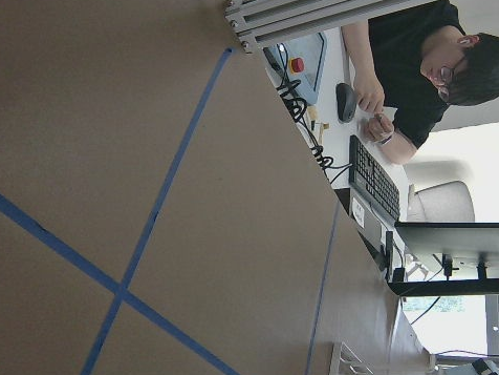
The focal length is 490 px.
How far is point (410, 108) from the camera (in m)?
1.642
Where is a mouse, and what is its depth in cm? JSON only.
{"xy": [347, 101], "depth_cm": 126.7}
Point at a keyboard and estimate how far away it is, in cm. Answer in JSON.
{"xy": [368, 175], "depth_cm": 138.7}
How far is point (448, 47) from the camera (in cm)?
146.6
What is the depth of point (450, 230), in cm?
108.2
